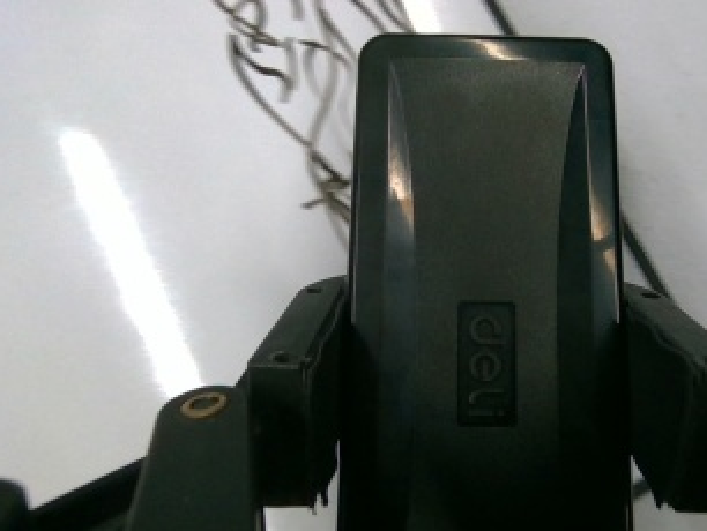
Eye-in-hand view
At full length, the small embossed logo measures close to 1.8 cm.
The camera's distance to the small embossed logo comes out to 7.4 cm.
